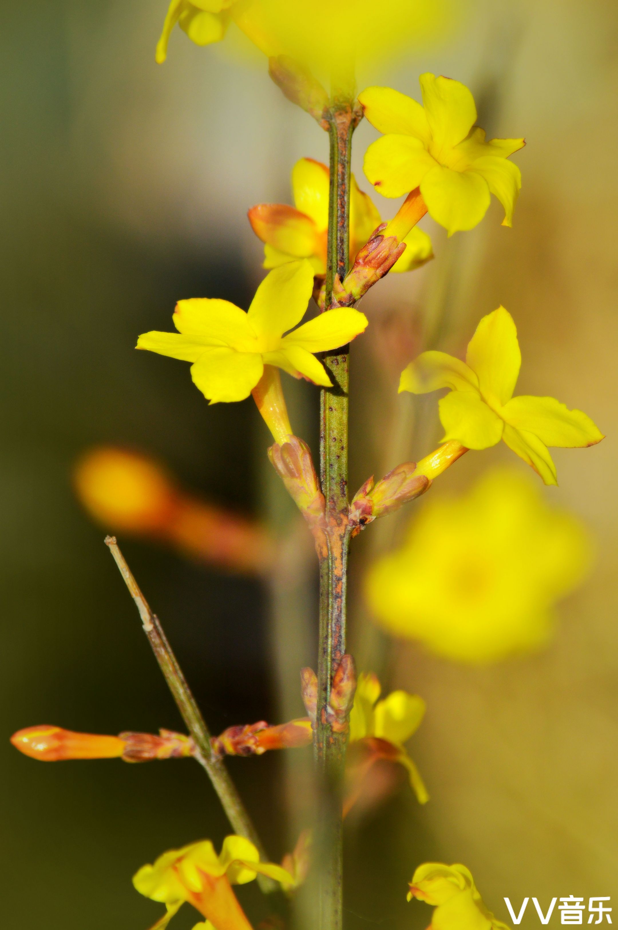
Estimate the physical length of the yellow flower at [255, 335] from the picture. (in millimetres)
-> 21 millimetres.
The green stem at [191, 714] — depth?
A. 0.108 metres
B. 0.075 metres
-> B.
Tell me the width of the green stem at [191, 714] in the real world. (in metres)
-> 0.002 metres.
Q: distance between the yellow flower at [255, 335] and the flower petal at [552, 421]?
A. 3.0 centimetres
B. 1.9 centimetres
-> A.
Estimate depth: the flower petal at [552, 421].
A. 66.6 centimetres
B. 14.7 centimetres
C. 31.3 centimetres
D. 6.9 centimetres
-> D.
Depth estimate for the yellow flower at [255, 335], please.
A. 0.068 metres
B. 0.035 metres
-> A.
